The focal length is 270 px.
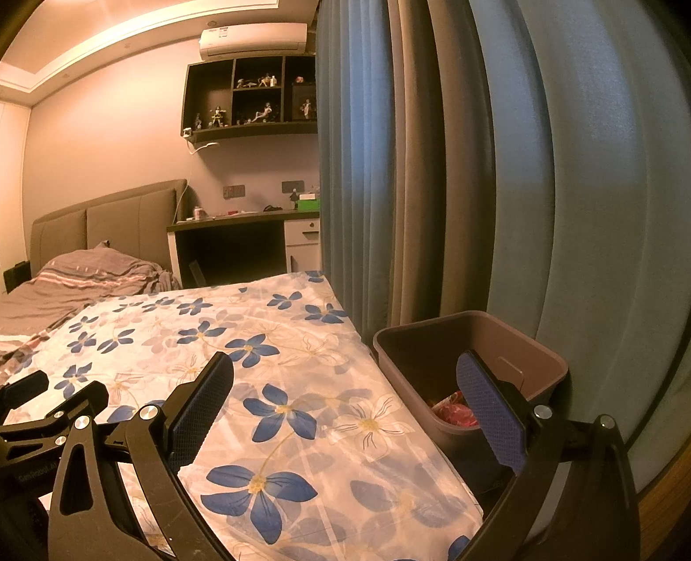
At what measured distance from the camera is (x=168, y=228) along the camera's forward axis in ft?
4.400

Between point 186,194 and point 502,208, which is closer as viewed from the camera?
point 502,208

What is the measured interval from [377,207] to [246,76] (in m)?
1.753

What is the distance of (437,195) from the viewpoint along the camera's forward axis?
0.465m

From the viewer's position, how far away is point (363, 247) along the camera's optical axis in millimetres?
846

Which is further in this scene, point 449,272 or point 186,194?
point 186,194

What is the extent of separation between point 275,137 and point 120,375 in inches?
79.60

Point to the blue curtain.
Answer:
(566, 169)

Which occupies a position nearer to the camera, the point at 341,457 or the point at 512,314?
the point at 341,457

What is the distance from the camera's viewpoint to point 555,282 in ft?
0.992

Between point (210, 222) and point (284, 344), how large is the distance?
50.31 inches

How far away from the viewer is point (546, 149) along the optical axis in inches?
10.83

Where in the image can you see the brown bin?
(434, 350)

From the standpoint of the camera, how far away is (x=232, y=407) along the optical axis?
0.302 meters

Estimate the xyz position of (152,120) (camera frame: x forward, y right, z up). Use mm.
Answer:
(1499, -1552, 1296)

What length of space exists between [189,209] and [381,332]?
1.965 metres

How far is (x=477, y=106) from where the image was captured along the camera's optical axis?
1.234 ft

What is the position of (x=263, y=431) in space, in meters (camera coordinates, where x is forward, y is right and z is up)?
(0.268, -0.094, -0.173)

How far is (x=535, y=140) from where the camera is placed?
0.286m
